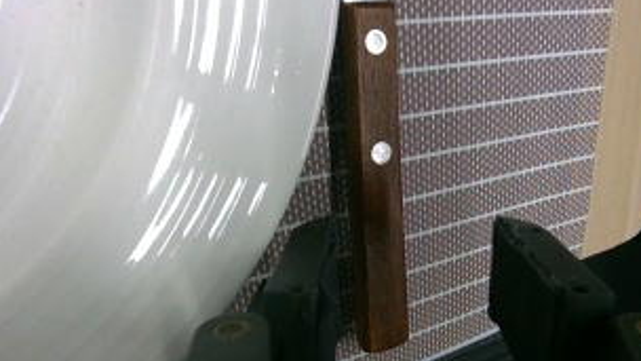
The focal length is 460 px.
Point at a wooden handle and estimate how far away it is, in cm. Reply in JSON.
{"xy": [370, 17], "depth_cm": 11.0}
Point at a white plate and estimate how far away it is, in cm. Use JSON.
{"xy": [127, 87], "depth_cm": 7.7}
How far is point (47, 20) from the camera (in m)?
0.077
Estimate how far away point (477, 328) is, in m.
0.178
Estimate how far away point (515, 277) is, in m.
0.086
